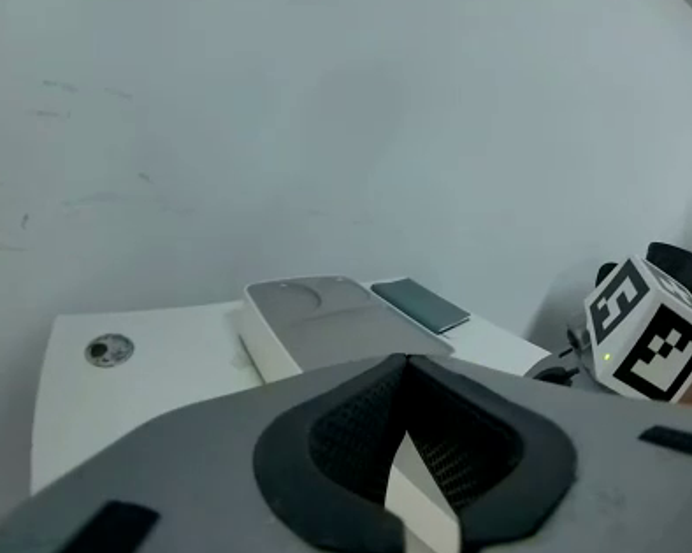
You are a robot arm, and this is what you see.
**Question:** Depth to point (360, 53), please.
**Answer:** 0.618 m.

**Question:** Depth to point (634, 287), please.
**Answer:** 0.107 m.

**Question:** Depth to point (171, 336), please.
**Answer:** 0.378 m.

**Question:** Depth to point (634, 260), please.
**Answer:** 0.115 m.

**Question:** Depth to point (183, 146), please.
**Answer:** 0.502 m.

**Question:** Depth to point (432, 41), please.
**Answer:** 0.572 m.

